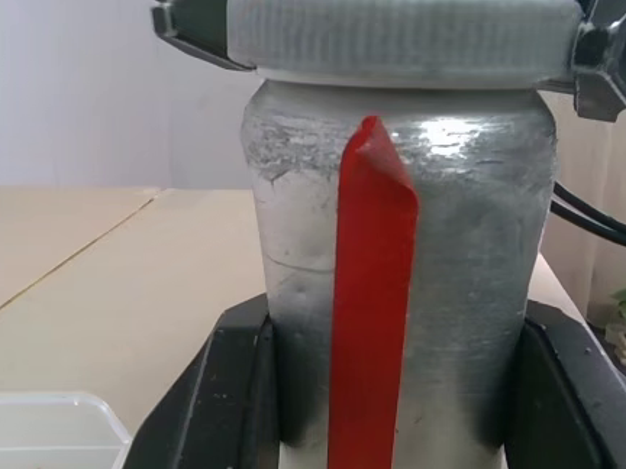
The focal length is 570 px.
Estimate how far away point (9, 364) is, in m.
0.357
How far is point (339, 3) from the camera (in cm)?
6.1
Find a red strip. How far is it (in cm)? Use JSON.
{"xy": [378, 204], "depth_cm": 6.4}
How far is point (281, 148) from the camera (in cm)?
6.9
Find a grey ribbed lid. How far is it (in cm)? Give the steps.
Position in the image: (397, 38)
Edges: (227, 34), (572, 39)
Apparent size = √((572 − 227)² + (39 − 34)²) = 345 px
Physical size ≈ 4.0 cm
Depth = focal length × physical size / apparent size = 570 × 4.0 / 345 = 6.6 cm
